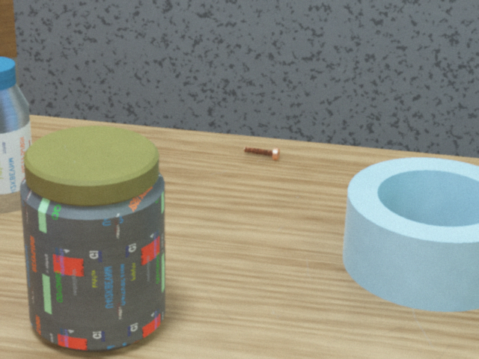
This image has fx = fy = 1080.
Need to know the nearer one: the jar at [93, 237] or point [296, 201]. The jar at [93, 237]
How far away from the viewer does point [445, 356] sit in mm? 605 mm
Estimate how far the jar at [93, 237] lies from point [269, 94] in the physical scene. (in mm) 669 mm
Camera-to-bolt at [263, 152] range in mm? 823 mm
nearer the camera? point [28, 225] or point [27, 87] Point [28, 225]
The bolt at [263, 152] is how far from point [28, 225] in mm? 284 mm
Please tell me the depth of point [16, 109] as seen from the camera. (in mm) 714 mm
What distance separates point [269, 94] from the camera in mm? 1208 mm
